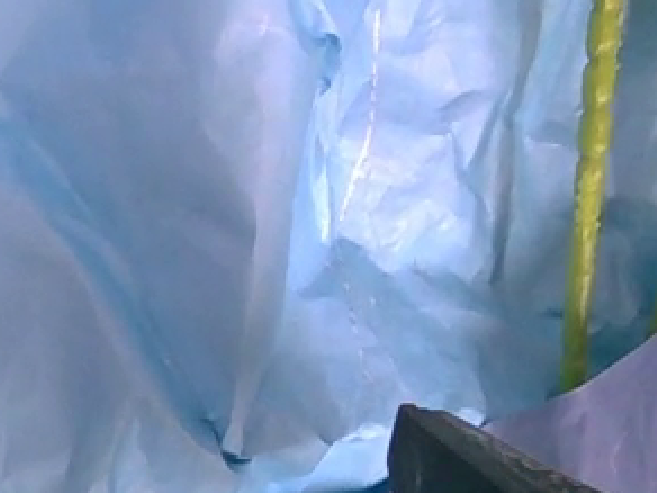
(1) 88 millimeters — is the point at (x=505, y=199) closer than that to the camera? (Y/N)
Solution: N
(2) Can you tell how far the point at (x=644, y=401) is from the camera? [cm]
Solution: about 20.0 centimeters
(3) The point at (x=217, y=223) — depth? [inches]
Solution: about 6.9 inches
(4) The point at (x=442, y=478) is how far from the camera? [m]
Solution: about 0.127 meters
